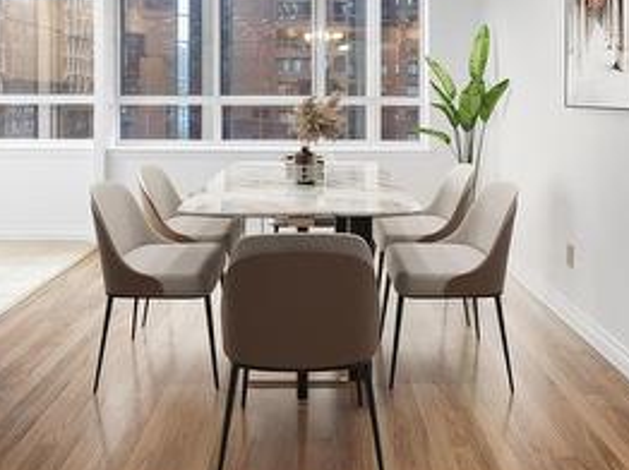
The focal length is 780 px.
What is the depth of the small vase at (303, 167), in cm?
359.6
